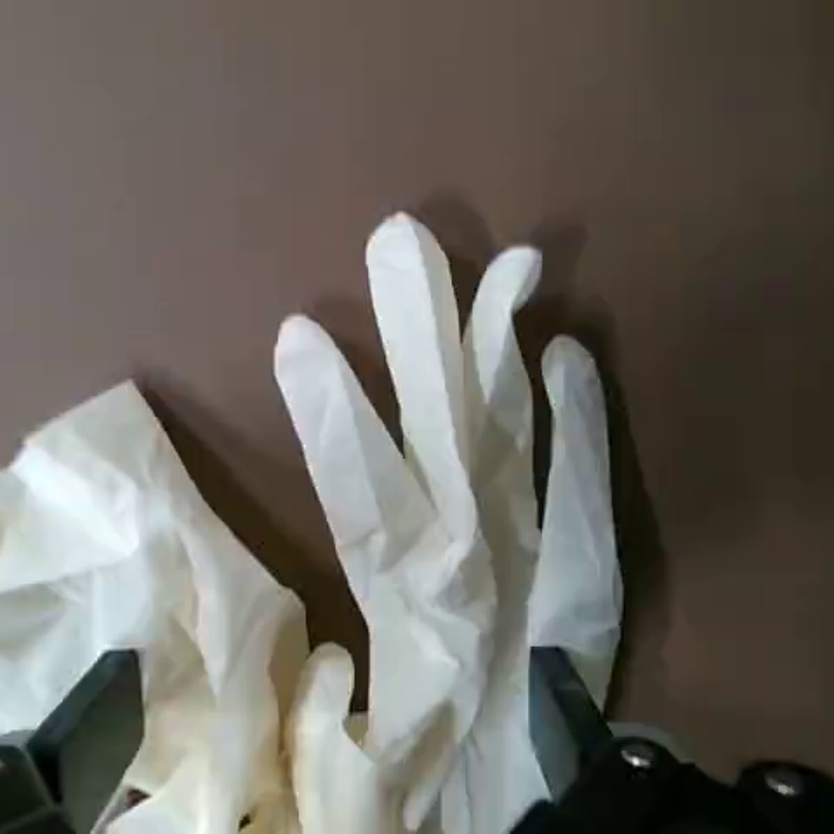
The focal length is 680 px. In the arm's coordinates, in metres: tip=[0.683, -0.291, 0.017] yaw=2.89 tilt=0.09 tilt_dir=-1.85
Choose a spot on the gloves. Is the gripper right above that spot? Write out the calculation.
Gloves: pixel (393, 593)
Going straight down, the gripper lands at: (340, 655)
Gap right in the image: about 0.012 m
Gap up in the image: about 0.018 m
Image right, in the arm's axes = (cos(yaw), sin(yaw)) = (cos(2.89), sin(2.89)) = (-0.969, 0.249)
Image up, in the arm's axes = (-sin(yaw), cos(yaw)) = (-0.249, -0.969)
Move = gap right * image right + gap up * image up = 0.012 * (-0.969, 0.249) + 0.018 * (-0.249, -0.969) = (-0.016, -0.014) m
New position = tip + move = (0.683, -0.291) + (-0.016, -0.014) = (0.667, -0.305) m
Distance to move = sqrt((-0.016)^2 + (-0.014)^2) = 0.021 m
Lined up (within 0.02 m)? 0.021 >= 0.02, so no
